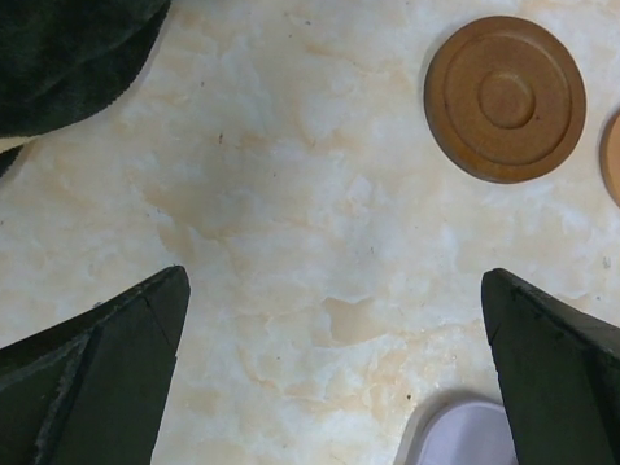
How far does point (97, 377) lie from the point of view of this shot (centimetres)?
About 9.7 cm.
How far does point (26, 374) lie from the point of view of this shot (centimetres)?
About 7.8 cm.
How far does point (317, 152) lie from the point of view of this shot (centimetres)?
About 30.9 cm.
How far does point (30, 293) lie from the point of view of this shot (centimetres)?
About 28.5 cm.
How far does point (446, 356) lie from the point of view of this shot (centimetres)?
About 31.2 cm.
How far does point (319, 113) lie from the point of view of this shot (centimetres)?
About 31.0 cm.
